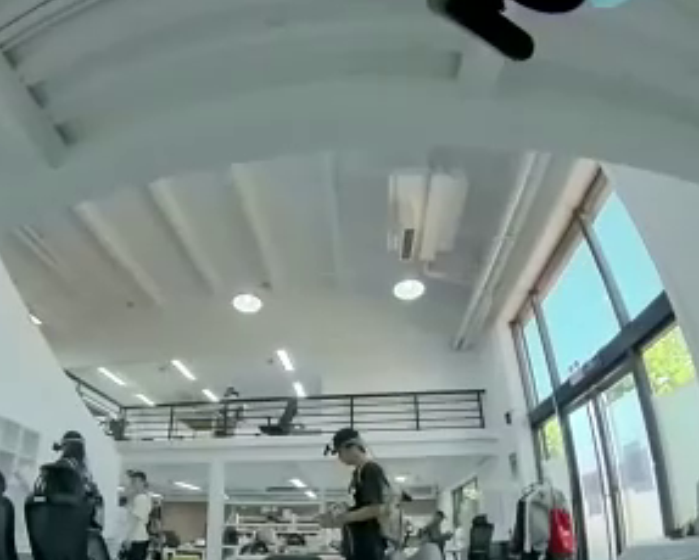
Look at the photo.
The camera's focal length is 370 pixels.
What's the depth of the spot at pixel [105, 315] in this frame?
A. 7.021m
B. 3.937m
A
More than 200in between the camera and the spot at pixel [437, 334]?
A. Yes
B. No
A
